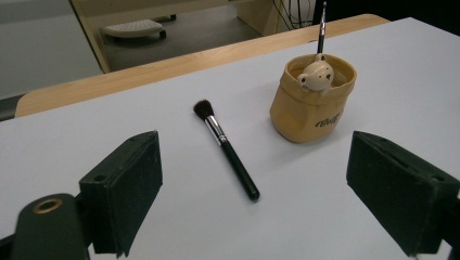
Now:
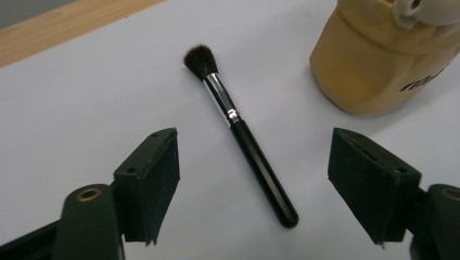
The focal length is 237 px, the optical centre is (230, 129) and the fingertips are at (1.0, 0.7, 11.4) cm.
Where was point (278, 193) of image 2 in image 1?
[246, 177]
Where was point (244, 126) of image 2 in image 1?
[229, 144]
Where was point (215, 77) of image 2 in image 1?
[212, 117]
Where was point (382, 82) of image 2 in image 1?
[304, 120]
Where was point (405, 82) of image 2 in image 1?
[315, 121]
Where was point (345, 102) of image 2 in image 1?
[288, 133]
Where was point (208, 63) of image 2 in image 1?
[209, 110]
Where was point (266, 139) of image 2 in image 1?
[242, 154]
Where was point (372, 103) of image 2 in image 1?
[302, 133]
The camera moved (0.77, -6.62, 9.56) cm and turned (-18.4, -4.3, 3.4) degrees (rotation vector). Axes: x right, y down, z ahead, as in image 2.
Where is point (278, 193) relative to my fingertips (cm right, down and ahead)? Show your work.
Same point in image 1: (246, 177)
Lens distortion: small
Without the rotation = (246, 177) rotated by (18.4, 4.3, -3.4) degrees = (264, 99)
Parallax in y = 99 - 193 = -94 px
Pixels from centre = 99 - 129 = -30 px
Depth = (focal length * move down - pixels from centre * move ahead) / parallax = (237 * (-6.62) - (-30) * 9.56) / (-94) = (-1568.94 - (-286.8)) / (-94) = -1282.14 / (-94) = 13.6 cm
Right of the camera = (x - centre x) * depth / focal length = (278 - 230) * 13.6 / 237 = 2.8 cm
Down from the camera = (y - centre y) * depth / focal length = (193 - 129) * 13.6 / 237 = 3.7 cm
From the fingertips = (right, down, depth) - fingertips = (2.8, 3.7, 13.6) - (1.0, 0.7, 11.4) = (1.8, 3.0, 2.2) cm
Between the fingers? no
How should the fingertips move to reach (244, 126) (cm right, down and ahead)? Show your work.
Same point in image 1: (229, 144)
Lens distortion: small
Without the rotation = (229, 144) rotated by (18.4, 4.3, -3.4) degrees = (246, 66)
Parallax in y = 66 - 126 = -60 px
Pixels from centre = 66 - 129 = -63 px
Depth = (focal length * move down - pixels from centre * move ahead) / parallax = (237 * (-6.62) - (-63) * 9.56) / (-60) = (-1568.94 - (-602.28)) / (-60) = -966.66 / (-60) = 16.1 cm
Right of the camera = (x - centre x) * depth / focal length = (244 - 230) * 16.1 / 237 = 1.0 cm
Down from the camera = (y - centre y) * depth / focal length = (126 - 129) * 16.1 / 237 = -0.2 cm
From the fingertips = (right, down, depth) - fingertips = (1.0, -0.2, 16.1) - (1.0, 0.7, 11.4) = (0.0, -0.9, 4.7) cm
Between the fingers? no
